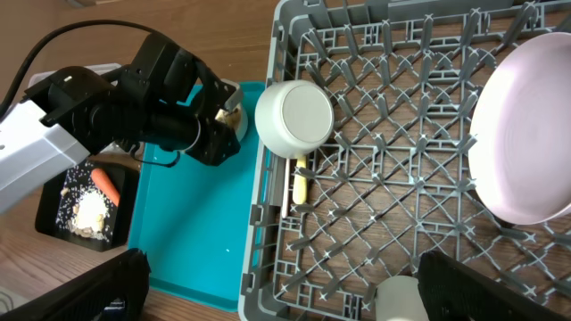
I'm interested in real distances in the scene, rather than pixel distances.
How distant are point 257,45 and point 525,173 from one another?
1.573 feet

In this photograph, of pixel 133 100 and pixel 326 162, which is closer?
pixel 133 100

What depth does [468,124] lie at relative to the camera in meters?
0.40

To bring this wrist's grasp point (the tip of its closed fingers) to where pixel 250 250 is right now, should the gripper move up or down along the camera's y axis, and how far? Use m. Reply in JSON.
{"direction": "down", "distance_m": 0.090}

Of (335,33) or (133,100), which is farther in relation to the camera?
(335,33)

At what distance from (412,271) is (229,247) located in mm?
297

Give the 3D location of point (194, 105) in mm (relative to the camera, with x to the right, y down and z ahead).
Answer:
(-122, -74, 402)

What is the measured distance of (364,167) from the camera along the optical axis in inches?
17.51

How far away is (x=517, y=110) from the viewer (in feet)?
1.01

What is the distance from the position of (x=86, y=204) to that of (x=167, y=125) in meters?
0.46

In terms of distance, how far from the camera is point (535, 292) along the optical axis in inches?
13.24

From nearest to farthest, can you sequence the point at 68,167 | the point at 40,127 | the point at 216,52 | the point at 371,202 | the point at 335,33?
the point at 40,127 < the point at 68,167 < the point at 371,202 < the point at 335,33 < the point at 216,52

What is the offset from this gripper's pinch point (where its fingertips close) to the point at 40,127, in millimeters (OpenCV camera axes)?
(-213, -63, 158)

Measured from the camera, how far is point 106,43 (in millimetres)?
768

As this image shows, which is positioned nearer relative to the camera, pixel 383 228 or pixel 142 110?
pixel 142 110

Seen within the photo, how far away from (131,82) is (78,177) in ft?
1.68

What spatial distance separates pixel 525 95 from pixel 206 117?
1.244 feet

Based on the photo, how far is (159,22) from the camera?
0.70 m

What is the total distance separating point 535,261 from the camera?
0.34 m

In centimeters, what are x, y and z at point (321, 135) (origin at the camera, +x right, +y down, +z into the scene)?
(5.4, -3.4, 40.8)

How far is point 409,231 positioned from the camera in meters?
0.40

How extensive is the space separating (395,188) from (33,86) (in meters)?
0.45

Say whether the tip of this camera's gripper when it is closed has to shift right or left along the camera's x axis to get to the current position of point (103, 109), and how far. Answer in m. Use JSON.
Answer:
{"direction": "left", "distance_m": 0.174}

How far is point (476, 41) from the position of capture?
0.41 m

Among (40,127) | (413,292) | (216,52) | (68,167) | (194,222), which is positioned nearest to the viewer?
(40,127)

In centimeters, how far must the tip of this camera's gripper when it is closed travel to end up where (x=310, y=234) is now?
37.3

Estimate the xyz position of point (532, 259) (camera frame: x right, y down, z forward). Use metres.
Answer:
(0.296, 0.120, 0.341)
